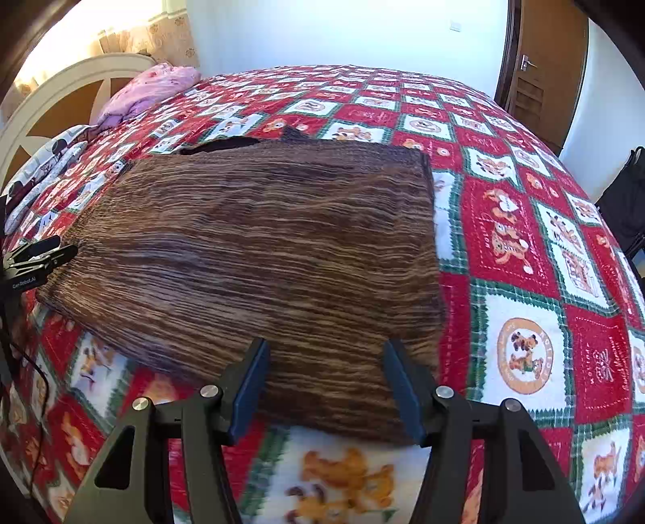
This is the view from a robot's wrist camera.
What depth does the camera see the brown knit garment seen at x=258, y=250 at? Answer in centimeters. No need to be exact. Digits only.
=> 16
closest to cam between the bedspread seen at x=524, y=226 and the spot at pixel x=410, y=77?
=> bedspread seen at x=524, y=226
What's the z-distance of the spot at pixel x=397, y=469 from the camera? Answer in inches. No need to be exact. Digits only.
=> 3
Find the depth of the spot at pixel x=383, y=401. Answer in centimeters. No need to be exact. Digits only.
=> 10
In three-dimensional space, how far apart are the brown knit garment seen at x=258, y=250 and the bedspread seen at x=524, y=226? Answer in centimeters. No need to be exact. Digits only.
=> 24
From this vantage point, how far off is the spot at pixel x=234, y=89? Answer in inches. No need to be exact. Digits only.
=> 23
